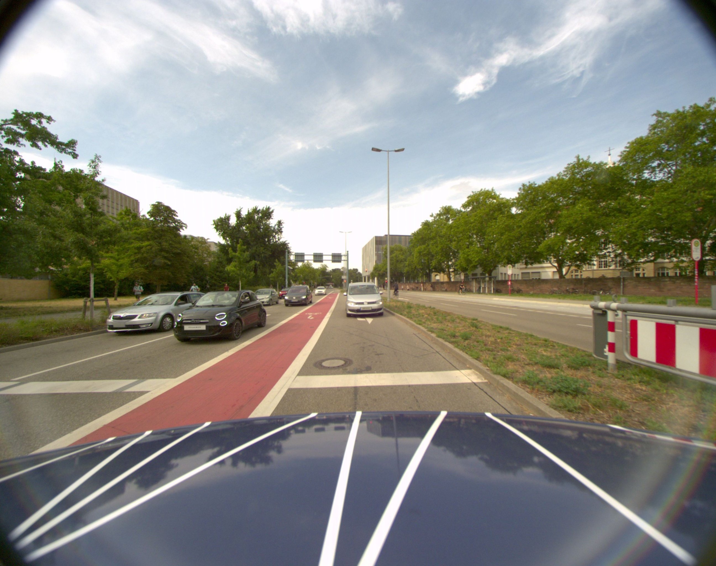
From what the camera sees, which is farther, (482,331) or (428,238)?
(428,238)

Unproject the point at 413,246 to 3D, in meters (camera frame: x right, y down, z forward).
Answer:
(13.42, -9.87, 62.77)

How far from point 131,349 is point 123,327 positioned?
1.92 m

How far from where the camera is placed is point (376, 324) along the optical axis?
9899 mm

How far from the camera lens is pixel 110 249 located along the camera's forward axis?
10.7m

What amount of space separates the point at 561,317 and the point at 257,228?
4790 cm

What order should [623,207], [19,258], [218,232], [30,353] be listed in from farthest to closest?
[218,232] → [623,207] → [19,258] → [30,353]

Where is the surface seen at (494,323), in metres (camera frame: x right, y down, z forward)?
(4.92, 1.36, 9.15)

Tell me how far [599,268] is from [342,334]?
67.3m

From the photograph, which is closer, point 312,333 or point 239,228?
point 312,333

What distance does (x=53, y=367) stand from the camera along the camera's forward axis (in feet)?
18.6

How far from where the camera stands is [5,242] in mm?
11137

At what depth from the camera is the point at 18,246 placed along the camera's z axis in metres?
11.4

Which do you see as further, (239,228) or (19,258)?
(239,228)

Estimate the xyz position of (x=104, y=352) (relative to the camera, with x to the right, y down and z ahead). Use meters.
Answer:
(-7.01, 1.83, 6.93)

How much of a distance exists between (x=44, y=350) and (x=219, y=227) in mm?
46925

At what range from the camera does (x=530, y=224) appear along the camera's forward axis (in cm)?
3752

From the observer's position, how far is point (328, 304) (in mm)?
21549

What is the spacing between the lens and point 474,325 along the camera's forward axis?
25.4ft

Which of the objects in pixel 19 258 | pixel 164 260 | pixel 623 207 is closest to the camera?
pixel 19 258

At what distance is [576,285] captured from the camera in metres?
33.1

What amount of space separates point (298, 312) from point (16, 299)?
94.6ft

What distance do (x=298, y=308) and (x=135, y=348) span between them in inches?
464
